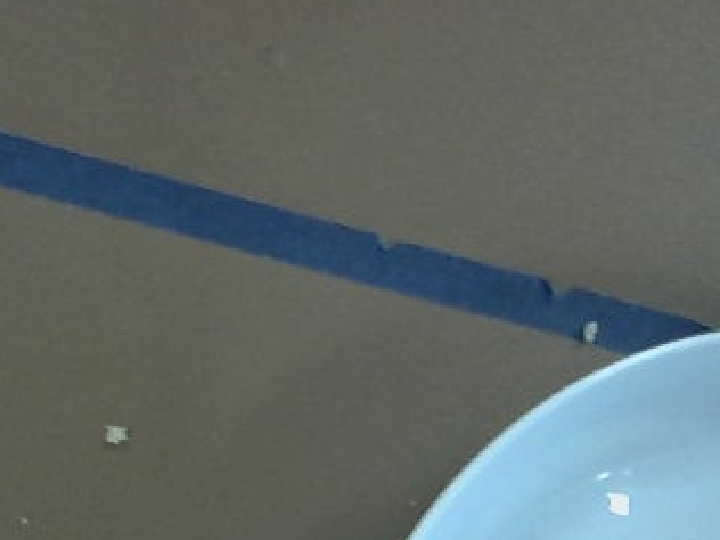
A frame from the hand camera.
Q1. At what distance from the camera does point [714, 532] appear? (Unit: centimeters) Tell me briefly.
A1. Point [714, 532] has a depth from the camera of 18.7 cm.

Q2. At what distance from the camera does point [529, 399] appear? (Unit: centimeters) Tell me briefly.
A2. Point [529, 399] has a depth from the camera of 19.4 cm.

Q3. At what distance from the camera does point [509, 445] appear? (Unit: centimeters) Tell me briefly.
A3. Point [509, 445] has a depth from the camera of 17.4 cm.

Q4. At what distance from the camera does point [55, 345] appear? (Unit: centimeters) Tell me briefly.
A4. Point [55, 345] has a depth from the camera of 17.8 cm.

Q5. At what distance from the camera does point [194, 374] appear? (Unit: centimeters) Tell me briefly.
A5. Point [194, 374] has a depth from the camera of 18.2 cm.

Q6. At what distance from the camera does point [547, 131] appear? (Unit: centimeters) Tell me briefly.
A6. Point [547, 131] has a depth from the camera of 20.8 cm.

